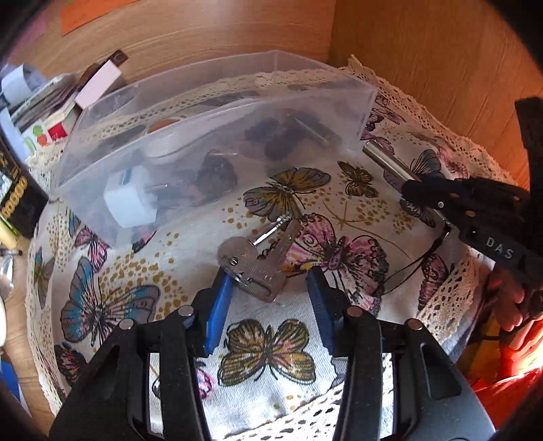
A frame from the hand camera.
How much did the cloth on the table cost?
I can't tell from the photo how much the cloth cost.
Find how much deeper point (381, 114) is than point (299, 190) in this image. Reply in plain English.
Estimated 4.0 in.
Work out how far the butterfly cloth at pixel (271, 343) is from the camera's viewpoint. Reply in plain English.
That's 4.0 in.
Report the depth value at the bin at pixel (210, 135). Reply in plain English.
It's about 4.2 in away.
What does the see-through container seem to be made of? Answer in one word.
Plastic
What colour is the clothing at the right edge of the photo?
The clothing at the right edge is bright red-orange.
